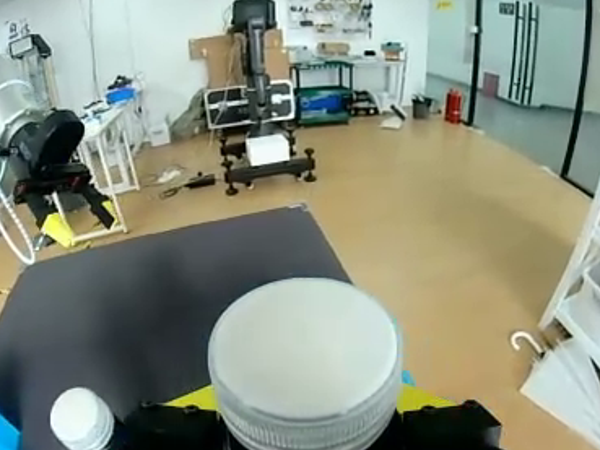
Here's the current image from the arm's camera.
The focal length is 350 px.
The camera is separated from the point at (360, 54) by 13 ft.
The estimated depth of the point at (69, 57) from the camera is 10 ft.
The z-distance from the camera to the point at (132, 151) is 11 ft.
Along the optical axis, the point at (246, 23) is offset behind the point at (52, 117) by 6 ft.
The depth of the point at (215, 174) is 9 ft.
